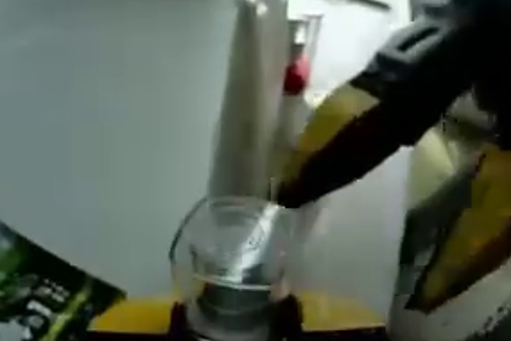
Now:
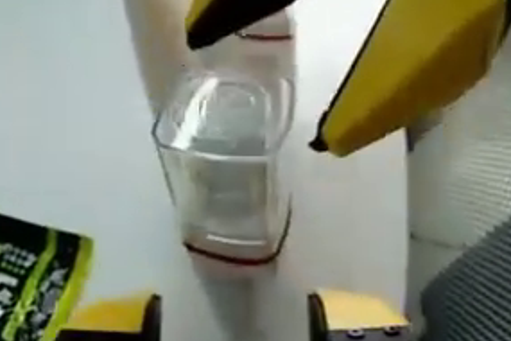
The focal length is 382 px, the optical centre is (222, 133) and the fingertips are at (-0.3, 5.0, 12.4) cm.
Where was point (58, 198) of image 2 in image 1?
[95, 243]
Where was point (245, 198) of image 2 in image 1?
[246, 316]
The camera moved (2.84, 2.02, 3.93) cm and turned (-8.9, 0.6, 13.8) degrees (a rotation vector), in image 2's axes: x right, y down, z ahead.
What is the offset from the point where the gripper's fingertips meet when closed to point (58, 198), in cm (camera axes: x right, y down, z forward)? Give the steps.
Same point in image 1: (95, 243)
Lens distortion: too large to triangulate
Depth ≈ 21.4 cm
Right of the camera ≈ -10.0 cm
Down from the camera ≈ 3.9 cm
From the fingertips = (right, down, depth) - fingertips = (-10.0, 3.9, 21.4) - (-0.3, 5.0, 12.4) = (-9.7, -1.1, 9.0) cm
Between the fingers? no
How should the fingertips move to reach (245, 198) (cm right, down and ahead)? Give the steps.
Same point in image 1: (246, 316)
Lens distortion: too large to triangulate
Depth ≈ 12.7 cm
Right of the camera = (x - centre x) × depth / focal length = (245 - 222) × 12.7 / 382 = 0.8 cm
Down from the camera = (y - centre y) × depth / focal length = (198 - 133) × 12.7 / 382 = 2.2 cm
From the fingertips = (right, down, depth) - fingertips = (0.8, 2.2, 12.7) - (-0.3, 5.0, 12.4) = (1.1, -2.8, 0.3) cm
Between the fingers? no
